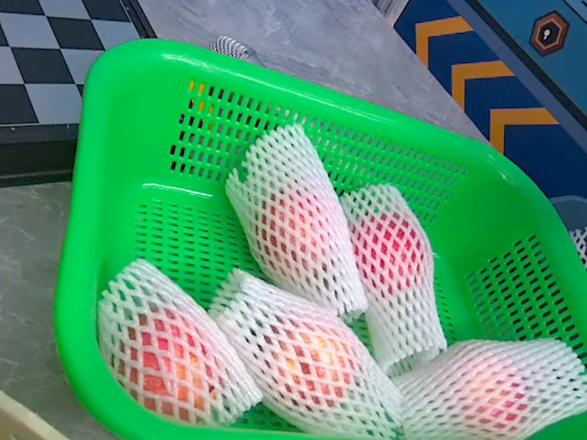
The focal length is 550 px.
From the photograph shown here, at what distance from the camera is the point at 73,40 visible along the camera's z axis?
43.1 cm

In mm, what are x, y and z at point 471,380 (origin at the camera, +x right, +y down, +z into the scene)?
(115, 100, 359)

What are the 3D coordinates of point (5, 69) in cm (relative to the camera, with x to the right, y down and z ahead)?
(-19.8, -9.4, 38.1)

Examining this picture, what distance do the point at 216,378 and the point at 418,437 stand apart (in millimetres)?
159

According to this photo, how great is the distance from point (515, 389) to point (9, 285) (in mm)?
327

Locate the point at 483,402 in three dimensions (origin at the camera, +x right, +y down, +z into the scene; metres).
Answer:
(0.122, 0.112, 0.354)

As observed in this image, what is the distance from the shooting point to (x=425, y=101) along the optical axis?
71.3cm

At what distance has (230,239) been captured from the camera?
425 mm

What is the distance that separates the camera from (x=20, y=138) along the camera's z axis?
1.154 ft

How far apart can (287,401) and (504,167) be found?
28.2 centimetres

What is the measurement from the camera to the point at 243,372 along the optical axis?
290 millimetres

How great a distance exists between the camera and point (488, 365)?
36.4 cm

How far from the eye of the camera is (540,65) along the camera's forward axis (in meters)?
0.73

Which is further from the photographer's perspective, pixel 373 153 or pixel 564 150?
pixel 564 150

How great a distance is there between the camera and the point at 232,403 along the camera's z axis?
0.28 metres

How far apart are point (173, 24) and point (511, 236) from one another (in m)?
0.37

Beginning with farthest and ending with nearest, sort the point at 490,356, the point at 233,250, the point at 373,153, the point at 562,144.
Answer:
the point at 562,144 → the point at 373,153 → the point at 233,250 → the point at 490,356

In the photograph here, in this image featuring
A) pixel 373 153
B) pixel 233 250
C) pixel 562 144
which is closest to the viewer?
pixel 233 250

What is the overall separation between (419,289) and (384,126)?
12.5 cm

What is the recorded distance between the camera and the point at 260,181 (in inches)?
15.55

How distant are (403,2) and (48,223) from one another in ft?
2.13

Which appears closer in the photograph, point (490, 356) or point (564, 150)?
point (490, 356)
